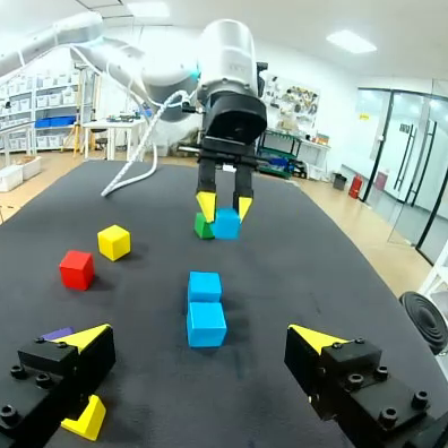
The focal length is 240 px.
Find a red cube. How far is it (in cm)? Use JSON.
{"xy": [77, 265], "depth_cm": 22.3}
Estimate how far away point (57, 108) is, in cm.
337.4
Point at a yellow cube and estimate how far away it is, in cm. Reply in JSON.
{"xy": [114, 239], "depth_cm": 27.4}
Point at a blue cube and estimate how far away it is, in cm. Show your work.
Location: (205, 316)
Endpoints: (187, 324), (225, 324)
Size in pixels = 225 - 187 = 38 px
Real size ≈ 3.2 cm
Distance = focal length * real size / size in pixels = 240 * 3.2 / 38 = 20.2 cm
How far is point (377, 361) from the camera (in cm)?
5.8
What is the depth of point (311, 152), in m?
4.19
